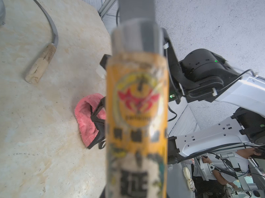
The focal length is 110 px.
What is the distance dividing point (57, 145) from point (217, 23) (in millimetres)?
742

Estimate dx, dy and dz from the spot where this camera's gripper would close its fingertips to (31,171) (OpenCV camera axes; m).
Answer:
(-0.175, 0.065, 0.092)

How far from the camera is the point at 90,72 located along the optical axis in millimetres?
405

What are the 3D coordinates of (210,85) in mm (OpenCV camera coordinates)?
(130, -20, 189)

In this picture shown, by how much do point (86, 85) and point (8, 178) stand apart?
262 mm

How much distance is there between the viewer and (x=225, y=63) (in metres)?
0.204

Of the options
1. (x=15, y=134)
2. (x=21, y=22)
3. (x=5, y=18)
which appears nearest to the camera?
(x=15, y=134)

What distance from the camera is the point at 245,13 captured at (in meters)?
0.483

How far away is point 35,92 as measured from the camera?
239mm

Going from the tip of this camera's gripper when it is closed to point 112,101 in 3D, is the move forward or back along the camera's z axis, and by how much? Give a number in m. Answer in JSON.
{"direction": "back", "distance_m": 0.033}

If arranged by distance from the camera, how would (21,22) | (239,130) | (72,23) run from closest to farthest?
(21,22)
(239,130)
(72,23)

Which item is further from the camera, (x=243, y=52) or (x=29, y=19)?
(x=243, y=52)

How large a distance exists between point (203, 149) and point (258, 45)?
19.02 inches

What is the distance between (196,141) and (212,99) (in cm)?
21.1

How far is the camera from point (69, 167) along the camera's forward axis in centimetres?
23.4

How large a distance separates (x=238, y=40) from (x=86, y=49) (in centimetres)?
64.8

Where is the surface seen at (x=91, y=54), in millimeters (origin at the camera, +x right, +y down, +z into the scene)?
(-166, -168, 453)

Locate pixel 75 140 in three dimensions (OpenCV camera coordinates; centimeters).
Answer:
(-14.1, 9.8, 26.7)

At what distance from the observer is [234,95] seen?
21.9 centimetres

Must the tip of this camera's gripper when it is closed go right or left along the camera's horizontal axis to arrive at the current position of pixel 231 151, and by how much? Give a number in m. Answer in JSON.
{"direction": "right", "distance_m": 0.314}

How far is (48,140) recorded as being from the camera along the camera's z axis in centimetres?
22.2

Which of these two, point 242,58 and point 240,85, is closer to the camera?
point 240,85

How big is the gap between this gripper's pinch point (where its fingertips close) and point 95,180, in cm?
24.0

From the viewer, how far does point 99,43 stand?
537 millimetres

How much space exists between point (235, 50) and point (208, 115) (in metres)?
0.323

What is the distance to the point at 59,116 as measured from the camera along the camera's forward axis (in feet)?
0.854

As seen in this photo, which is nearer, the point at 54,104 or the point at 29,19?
the point at 54,104
